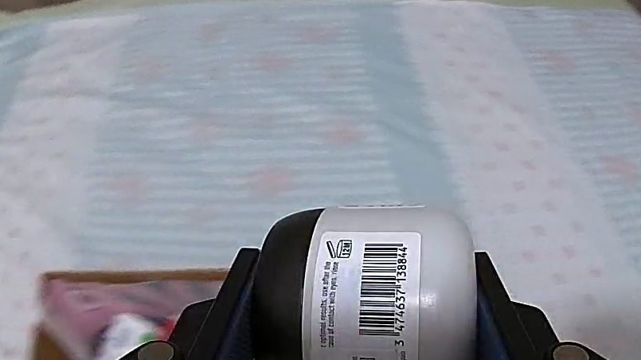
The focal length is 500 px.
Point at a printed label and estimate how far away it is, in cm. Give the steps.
Pixel: (362, 285)
Endpoints: (302, 325), (418, 327)
Apparent span = √((418 - 302)² + (327 - 325)²) = 116 px
Actual span ≈ 2.3 cm
Distance from the camera = focal length × actual span / apparent span = 500 × 2.3 / 116 = 9.9 cm
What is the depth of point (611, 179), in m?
0.56
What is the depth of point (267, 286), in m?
0.10
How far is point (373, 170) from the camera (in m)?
0.55
